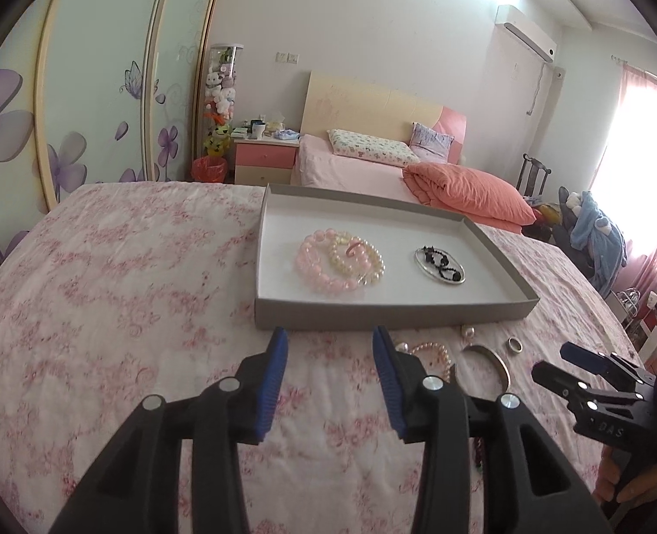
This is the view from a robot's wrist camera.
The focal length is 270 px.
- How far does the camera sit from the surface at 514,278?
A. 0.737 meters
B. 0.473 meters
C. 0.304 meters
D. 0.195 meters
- C
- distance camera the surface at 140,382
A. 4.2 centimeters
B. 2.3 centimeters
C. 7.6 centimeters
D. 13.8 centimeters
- D
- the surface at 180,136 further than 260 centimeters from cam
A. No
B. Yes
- A
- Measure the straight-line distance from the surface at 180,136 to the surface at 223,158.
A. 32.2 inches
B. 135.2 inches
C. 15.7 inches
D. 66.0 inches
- C
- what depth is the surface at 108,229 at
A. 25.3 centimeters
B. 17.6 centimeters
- A
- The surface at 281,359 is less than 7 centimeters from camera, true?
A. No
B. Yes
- A
